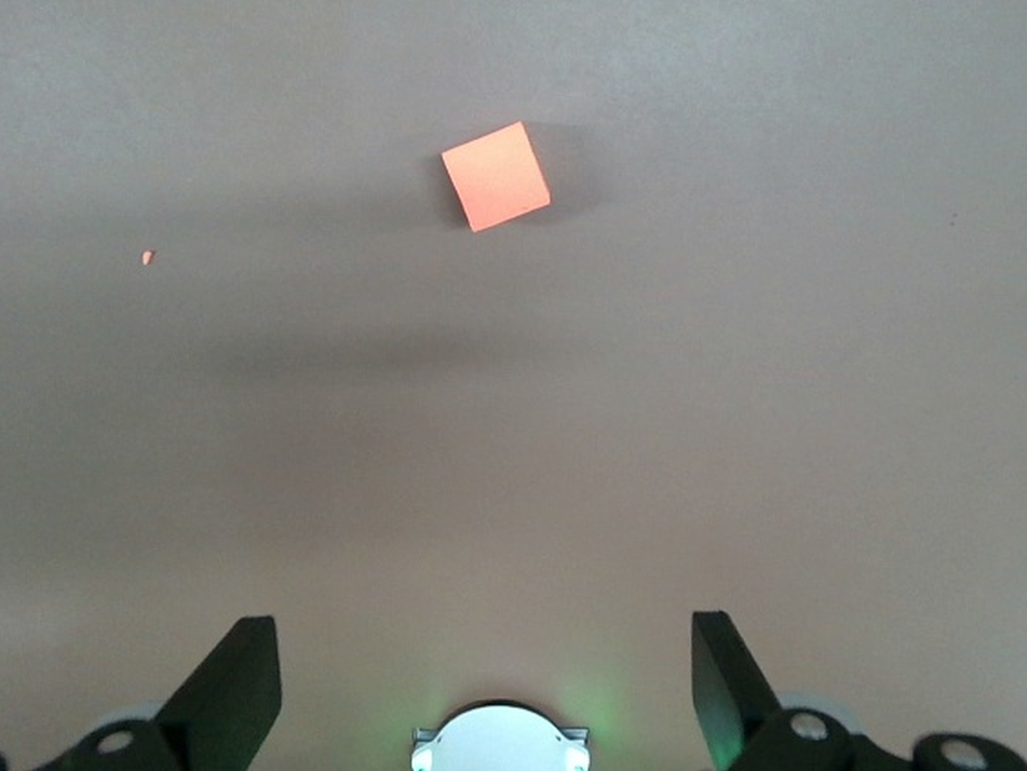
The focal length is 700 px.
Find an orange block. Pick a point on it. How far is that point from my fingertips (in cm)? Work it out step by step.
Where the fingertips would meet: at (486, 623), depth ≈ 16.4 cm
Orange block: at (494, 169), depth ≈ 50.2 cm
Forward = object depth - fingertip depth = 50.2 - 16.4 = 33.8 cm
Right of the fingertips ≈ -1.7 cm
Down from the fingertips ≈ -20.1 cm
Total distance = √(forward² + right² + down²) = √(33.8² + (-1.7)² + (-20.1)²) = 39.4 cm
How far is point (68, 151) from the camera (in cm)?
54.7
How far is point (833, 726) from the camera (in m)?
0.10
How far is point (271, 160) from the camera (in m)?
0.55
